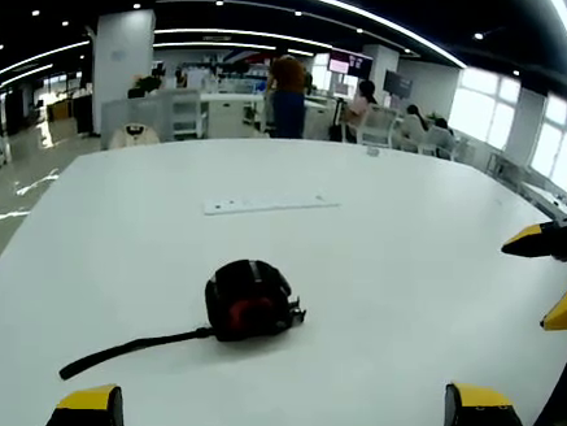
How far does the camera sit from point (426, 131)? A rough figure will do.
335 cm
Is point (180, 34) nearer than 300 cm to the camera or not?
no
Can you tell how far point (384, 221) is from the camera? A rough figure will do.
58 cm
